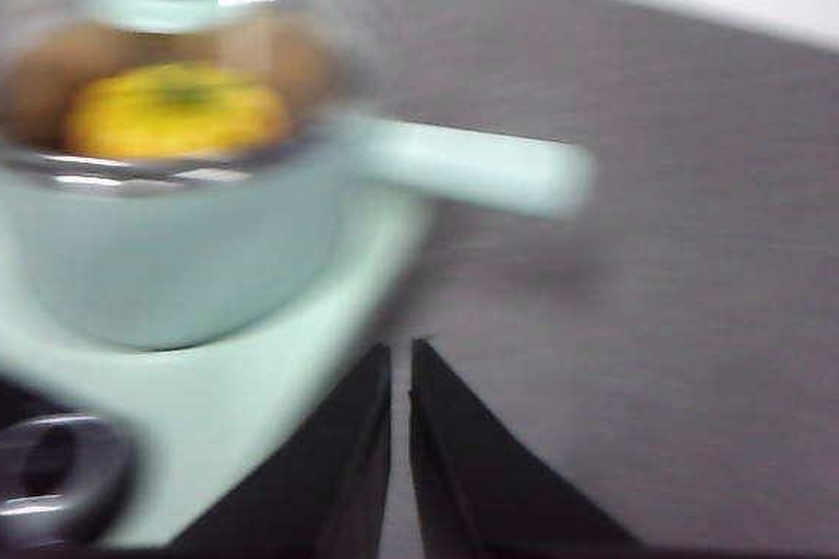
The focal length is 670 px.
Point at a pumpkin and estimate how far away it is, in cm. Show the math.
Pixel: (178, 111)
Edge pixels: (72, 110), (282, 110)
Size in pixels = 282 - 72 = 210 px
Actual size ≈ 9.2 cm
Distance from the camera = focal length × actual size / size in pixels = 670 × 9.2 / 210 = 29.4 cm
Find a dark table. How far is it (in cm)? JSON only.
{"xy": [684, 297], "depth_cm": 37.6}
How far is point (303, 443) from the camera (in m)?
0.086
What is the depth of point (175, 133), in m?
0.279
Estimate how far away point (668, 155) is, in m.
0.471
